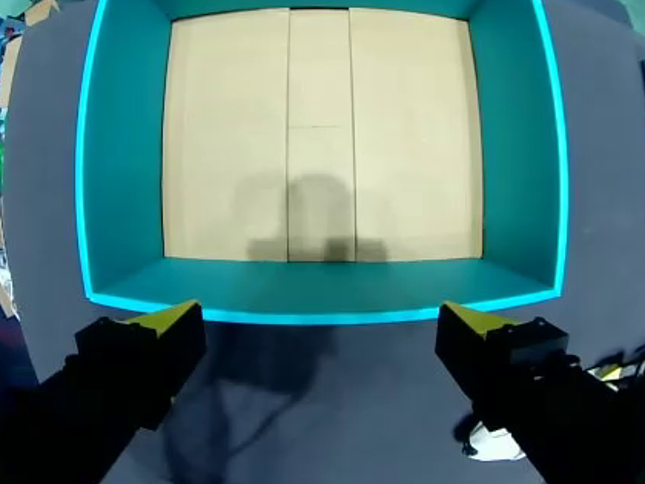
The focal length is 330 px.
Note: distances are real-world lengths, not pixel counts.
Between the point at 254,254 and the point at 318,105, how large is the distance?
6.55 inches

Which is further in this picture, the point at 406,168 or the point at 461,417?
the point at 461,417

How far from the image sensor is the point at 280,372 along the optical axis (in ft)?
1.21

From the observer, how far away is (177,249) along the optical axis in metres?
0.34

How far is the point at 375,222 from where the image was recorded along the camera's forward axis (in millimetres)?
327

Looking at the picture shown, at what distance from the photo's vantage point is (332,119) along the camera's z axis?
30.9cm

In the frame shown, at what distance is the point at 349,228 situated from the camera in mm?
328

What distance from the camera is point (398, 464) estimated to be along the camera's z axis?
400mm

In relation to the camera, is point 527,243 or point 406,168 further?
point 406,168

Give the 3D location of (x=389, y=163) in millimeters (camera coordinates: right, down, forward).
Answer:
(68, -78, 317)

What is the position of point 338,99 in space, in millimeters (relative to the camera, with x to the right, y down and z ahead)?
(16, -143, 305)

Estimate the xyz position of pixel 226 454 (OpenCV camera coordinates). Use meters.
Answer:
(-0.144, 0.326, 0.400)

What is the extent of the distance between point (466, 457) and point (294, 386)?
0.31m

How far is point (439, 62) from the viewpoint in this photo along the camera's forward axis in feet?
0.97

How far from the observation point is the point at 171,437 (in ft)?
1.31

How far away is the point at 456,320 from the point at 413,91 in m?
0.28

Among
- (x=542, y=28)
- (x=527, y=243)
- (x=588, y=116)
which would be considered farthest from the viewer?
(x=588, y=116)

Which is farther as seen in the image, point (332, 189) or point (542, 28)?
point (332, 189)

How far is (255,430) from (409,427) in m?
0.21

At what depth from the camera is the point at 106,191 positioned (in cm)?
22.1

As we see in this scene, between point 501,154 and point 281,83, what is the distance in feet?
0.77

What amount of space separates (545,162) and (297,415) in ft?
1.29

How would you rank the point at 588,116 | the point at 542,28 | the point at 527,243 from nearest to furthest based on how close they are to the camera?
1. the point at 542,28
2. the point at 527,243
3. the point at 588,116
